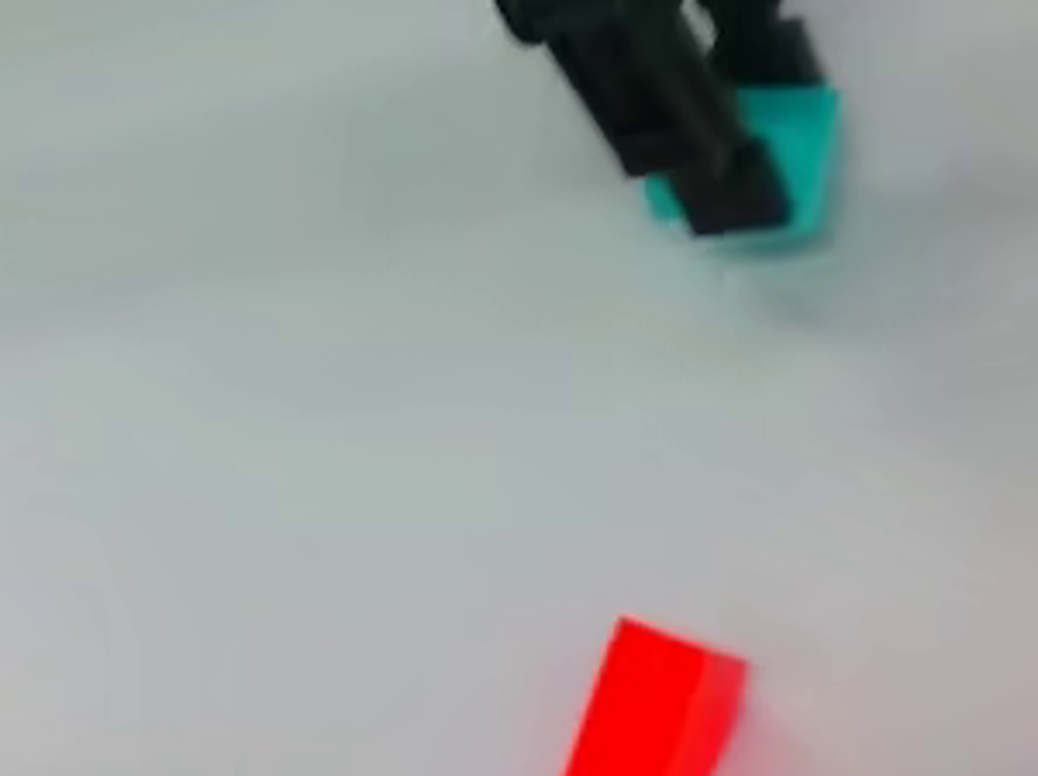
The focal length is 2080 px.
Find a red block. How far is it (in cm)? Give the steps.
Pixel: (670, 694)
Edges: (583, 717), (713, 765)
Apparent span = sqrt((713 - 583)^2 + (765 - 717)^2) = 139 px
Actual span ≈ 2.1 cm
Distance from the camera = focal length * actual span / apparent span = 2080 * 2.1 / 139 = 31.4 cm
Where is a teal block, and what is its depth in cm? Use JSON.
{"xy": [801, 118], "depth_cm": 39.9}
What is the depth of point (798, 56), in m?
0.40
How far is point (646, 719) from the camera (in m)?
0.32
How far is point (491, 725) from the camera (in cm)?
34.2
